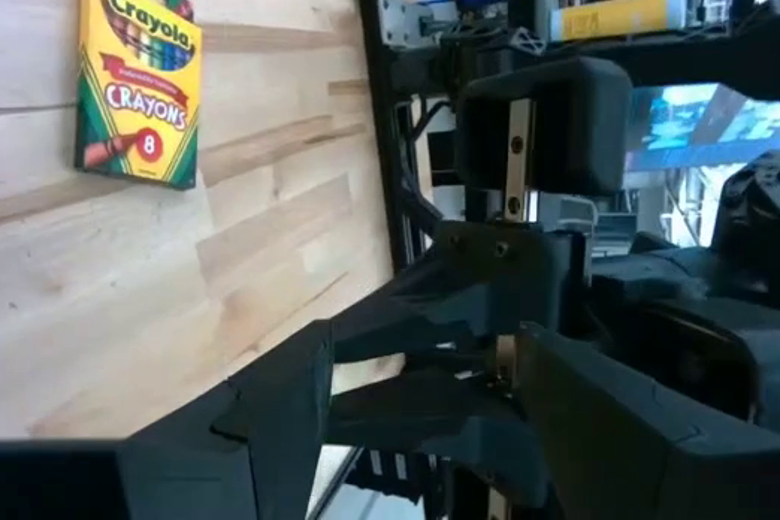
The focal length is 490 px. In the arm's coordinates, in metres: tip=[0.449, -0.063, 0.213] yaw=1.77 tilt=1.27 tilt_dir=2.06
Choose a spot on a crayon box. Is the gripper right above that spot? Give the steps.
Crayon box: pixel (138, 81)
Going straight down, the gripper lands: left of the picture
Offset right in the picture ≈ 0.097 m
Offset up in the picture ≈ 0.100 m
Picture right, in the arm's axes = (cos(yaw), sin(yaw)) = (cos(1.77), sin(1.77)) = (-0.198, 0.980)
Picture up, in the arm's axes = (-sin(yaw), cos(yaw)) = (-0.980, -0.198)
Move = offset right × picture right + offset up × picture up = 0.097 × (-0.198, 0.980) + 0.100 × (-0.980, -0.198) = (-0.117, 0.075) m
New position = tip + move = (0.449, -0.063) + (-0.117, 0.075) = (0.332, 0.012) m
Distance to move = √((-0.117)² + 0.075²) = 0.139 m
Lined up (within 0.02 m)? 0.139 ≥ 0.02, so no
